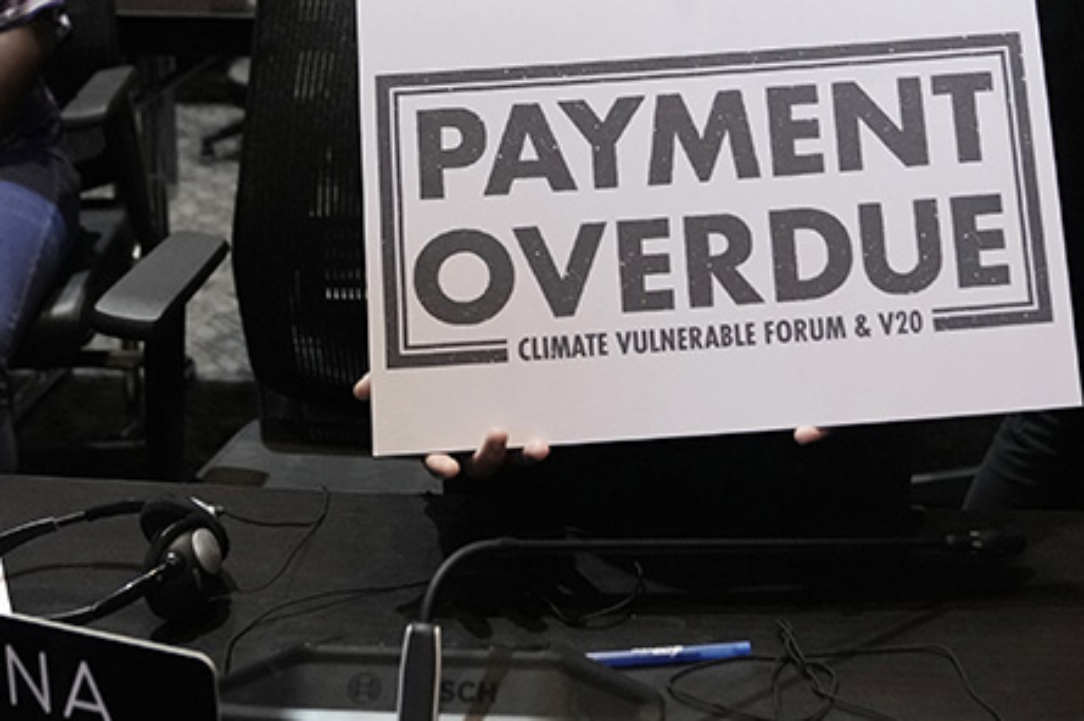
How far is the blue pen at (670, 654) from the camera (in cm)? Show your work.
Edges: (590, 661), (753, 647)
Physical size across the view ≈ 9.7 cm
Size in the image = √((753 − 590)² + (661 − 647)²) = 164 px
Focal length ≈ 2130 px
Depth = focal length × physical size / size in the image = 2130 × 9.7 / 164 = 126.0 cm
